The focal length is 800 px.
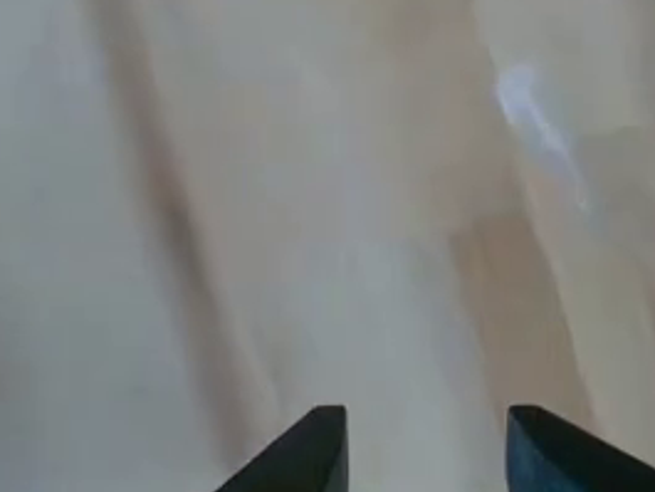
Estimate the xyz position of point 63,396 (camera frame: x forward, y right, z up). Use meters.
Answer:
(0.172, -0.057, -0.033)

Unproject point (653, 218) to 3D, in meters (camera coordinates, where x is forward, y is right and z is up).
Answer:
(0.227, 0.094, 0.008)

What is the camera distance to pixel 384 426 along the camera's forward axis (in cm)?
19.4

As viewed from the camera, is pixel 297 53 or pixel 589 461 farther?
pixel 297 53

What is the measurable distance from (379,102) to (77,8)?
74 mm

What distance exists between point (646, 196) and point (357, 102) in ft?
0.295

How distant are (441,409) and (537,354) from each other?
0.032 meters

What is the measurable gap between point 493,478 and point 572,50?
12.0 cm

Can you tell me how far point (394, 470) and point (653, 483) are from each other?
12.1 cm

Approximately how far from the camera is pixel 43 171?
177mm

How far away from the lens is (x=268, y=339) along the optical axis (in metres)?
0.188

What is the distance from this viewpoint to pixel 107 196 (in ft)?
0.593

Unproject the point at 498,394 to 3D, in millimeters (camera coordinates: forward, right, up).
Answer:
(205, 44, -39)

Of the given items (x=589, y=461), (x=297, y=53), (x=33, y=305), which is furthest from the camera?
(x=297, y=53)

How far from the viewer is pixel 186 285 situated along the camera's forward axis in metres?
0.183

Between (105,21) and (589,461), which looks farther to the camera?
(105,21)

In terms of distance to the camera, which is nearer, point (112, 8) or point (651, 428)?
point (112, 8)

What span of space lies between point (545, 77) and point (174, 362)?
126mm

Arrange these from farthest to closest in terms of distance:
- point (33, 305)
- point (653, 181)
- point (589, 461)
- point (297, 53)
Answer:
point (653, 181) → point (297, 53) → point (33, 305) → point (589, 461)

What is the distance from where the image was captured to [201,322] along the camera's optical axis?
0.183 metres

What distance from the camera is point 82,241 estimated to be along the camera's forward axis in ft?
0.582

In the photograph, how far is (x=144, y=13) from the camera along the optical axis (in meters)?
0.189

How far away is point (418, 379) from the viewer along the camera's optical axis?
7.80 inches
